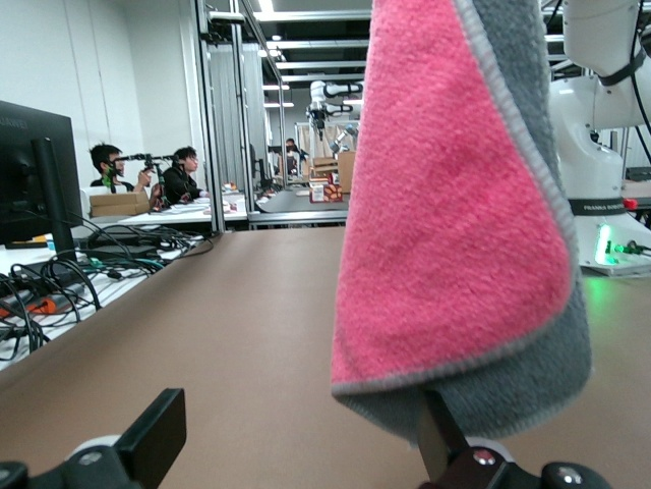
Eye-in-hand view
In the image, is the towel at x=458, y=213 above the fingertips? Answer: Yes.
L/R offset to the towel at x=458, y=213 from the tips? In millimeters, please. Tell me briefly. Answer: My estimate is 56 mm to the right.
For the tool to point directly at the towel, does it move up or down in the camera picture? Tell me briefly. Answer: That's a move up.
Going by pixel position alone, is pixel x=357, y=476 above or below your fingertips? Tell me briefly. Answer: Pixel x=357, y=476 appears below the fingertips in the picture.
